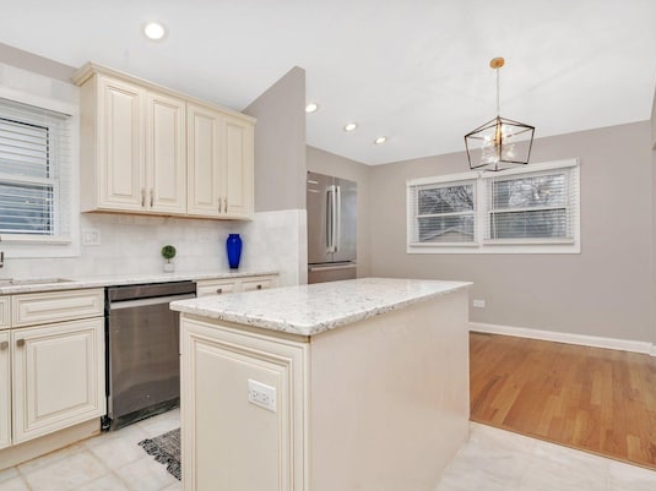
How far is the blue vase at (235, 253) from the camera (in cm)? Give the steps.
Opposite edges: (234, 233), (234, 269)
True size ≈ 34.5 cm
Size in pixels = 269 − 233 = 36 px
Focal length ≈ 380 px
Distance from the camera = focal length × true size / size in pixels = 380 × 34.5 / 36 = 364.2 cm
